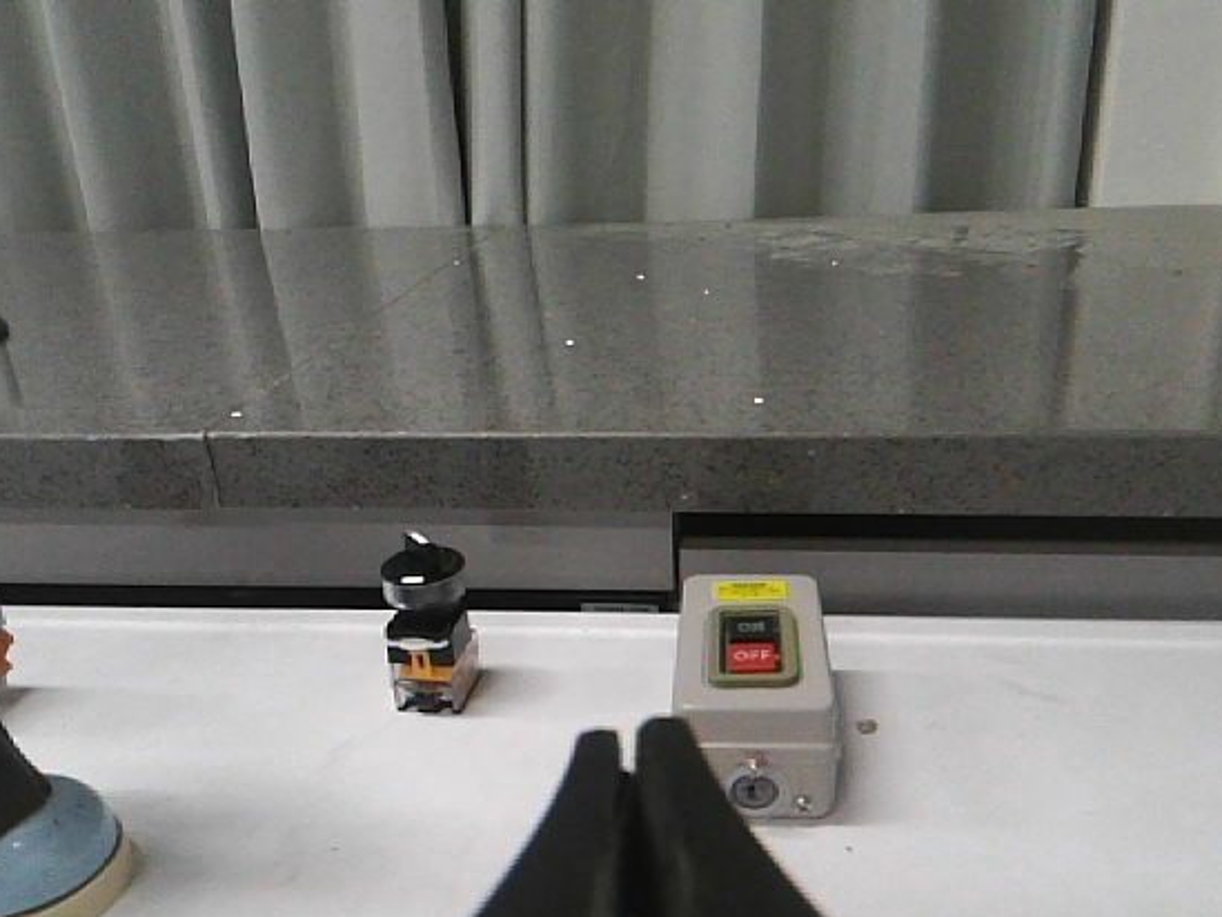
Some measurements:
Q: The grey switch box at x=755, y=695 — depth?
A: approximately 38.5 cm
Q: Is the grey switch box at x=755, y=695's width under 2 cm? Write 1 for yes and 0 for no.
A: 0
